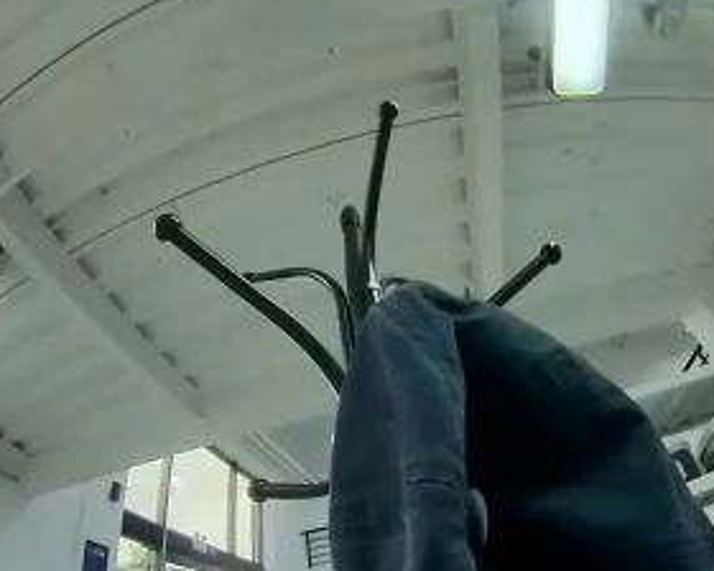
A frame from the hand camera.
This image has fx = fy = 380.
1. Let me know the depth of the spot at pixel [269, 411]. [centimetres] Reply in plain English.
The range from the camera to the spot at pixel [269, 411] is 218.2 centimetres.
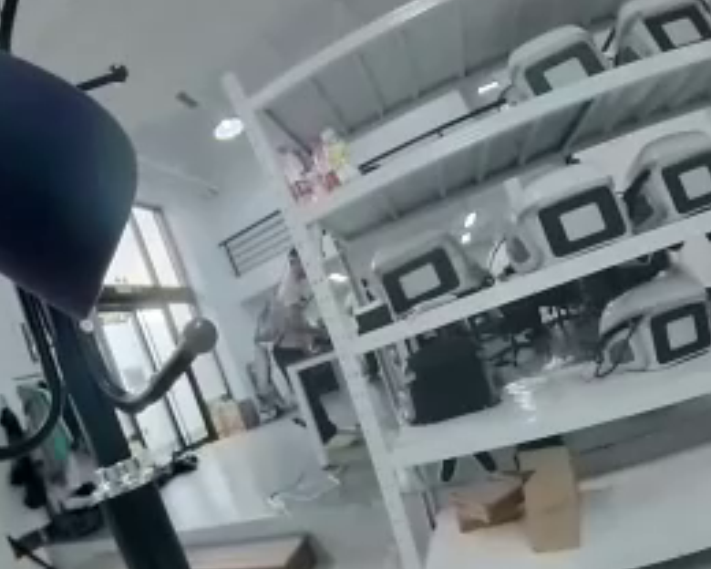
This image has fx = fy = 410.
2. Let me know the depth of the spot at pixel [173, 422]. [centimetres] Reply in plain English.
The range from the camera to the spot at pixel [173, 422] is 463.2 centimetres.
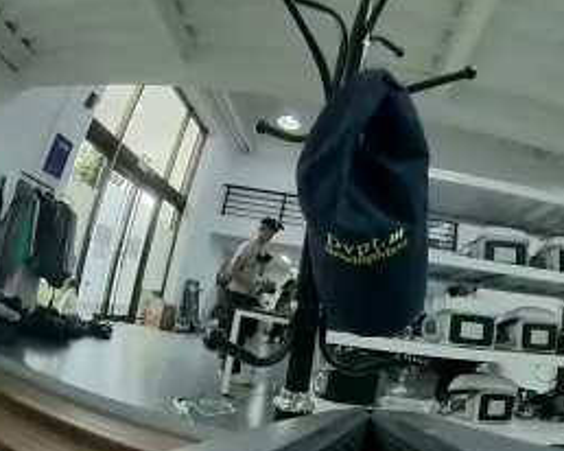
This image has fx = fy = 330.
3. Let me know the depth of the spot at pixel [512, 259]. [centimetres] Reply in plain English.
The range from the camera to the spot at pixel [512, 259] is 136.6 centimetres.
